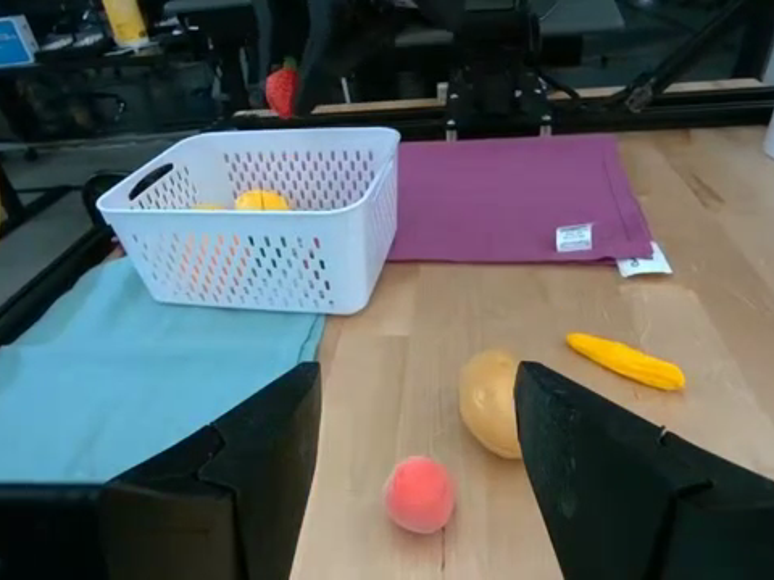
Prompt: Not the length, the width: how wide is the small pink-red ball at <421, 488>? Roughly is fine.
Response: 29 mm wide.

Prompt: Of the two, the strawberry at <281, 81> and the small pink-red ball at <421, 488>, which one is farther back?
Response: Probably the strawberry.

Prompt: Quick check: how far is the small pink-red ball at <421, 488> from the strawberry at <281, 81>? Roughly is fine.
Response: About 265 mm.

